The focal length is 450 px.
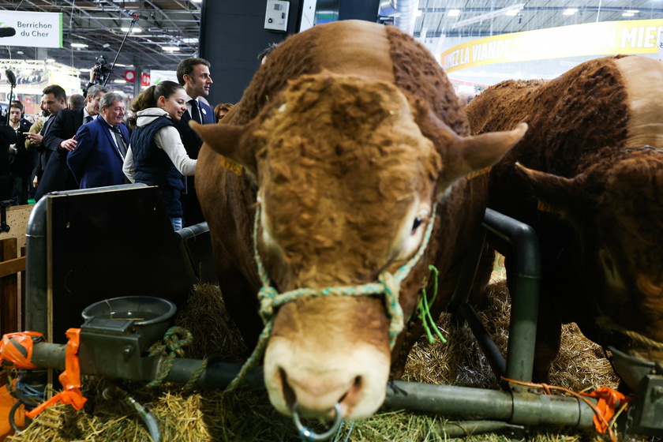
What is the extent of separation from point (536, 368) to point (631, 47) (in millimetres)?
8663

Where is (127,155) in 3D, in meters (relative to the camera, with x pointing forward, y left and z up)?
(3.77, 1.71, 0.55)

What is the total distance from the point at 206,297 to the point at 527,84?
2989 millimetres

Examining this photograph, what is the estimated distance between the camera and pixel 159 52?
27797mm

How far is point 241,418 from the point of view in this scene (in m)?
2.04

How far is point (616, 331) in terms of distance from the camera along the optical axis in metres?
1.97

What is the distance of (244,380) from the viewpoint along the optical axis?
1.76 m

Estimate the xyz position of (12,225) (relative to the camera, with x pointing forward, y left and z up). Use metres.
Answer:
(3.59, 2.55, -0.03)

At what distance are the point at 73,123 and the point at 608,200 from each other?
5301 mm

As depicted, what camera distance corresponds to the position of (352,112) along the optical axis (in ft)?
4.24

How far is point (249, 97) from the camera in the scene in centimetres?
200

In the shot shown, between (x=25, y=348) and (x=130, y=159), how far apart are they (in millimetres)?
2265

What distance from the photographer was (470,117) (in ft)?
12.8

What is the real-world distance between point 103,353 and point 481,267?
3.22m

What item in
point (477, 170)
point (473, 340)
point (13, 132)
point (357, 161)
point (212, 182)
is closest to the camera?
point (357, 161)

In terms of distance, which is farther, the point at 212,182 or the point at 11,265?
the point at 11,265

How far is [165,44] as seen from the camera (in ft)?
84.0

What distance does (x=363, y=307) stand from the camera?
49.4 inches

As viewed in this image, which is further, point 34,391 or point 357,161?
point 34,391

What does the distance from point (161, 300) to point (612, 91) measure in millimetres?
2485

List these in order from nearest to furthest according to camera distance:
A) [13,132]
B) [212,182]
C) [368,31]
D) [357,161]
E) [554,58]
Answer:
[357,161], [368,31], [212,182], [13,132], [554,58]

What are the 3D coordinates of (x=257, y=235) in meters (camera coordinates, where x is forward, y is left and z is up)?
(1.52, 0.25, -0.05)

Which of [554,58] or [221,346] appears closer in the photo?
[221,346]
